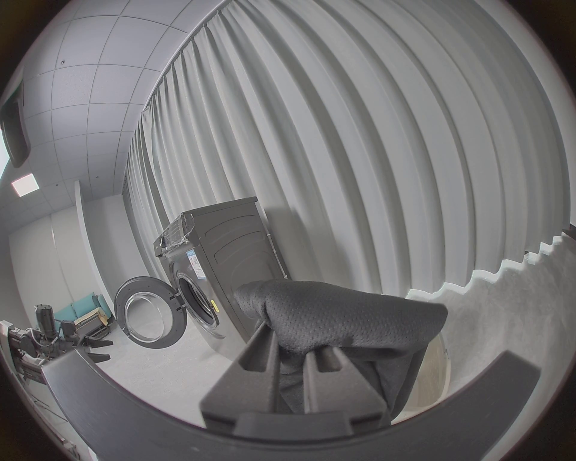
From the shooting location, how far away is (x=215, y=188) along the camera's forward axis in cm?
112.7

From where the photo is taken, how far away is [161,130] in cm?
129.6

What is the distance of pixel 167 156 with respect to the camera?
1330 mm

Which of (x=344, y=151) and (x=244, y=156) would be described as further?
(x=244, y=156)

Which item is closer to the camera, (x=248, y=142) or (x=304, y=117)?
(x=304, y=117)

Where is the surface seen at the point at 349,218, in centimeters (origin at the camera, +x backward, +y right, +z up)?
(-75.2, 30.7, 5.8)

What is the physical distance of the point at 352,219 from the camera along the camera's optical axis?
0.75 meters

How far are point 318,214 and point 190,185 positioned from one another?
119.9 centimetres

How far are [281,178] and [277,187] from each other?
0.07 meters

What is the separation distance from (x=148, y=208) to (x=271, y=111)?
1.99 meters

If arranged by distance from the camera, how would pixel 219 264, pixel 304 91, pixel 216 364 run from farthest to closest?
pixel 216 364
pixel 304 91
pixel 219 264

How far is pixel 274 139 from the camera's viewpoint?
784 millimetres

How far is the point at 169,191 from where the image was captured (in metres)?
1.46

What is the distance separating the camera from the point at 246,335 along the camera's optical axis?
539 mm

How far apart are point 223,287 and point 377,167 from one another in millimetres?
824

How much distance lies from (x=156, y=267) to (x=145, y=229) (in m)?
0.66

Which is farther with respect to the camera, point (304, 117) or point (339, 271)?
point (339, 271)

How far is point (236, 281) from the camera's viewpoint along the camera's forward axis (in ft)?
1.90

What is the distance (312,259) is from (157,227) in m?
1.94

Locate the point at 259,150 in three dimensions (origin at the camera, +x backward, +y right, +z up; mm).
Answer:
(-903, -186, 498)

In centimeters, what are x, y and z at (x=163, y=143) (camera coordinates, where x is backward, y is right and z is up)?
(-132.6, -142.7, 98.7)

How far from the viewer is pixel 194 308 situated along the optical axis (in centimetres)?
75.6

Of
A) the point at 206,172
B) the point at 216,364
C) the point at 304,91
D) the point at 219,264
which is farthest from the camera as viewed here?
the point at 206,172
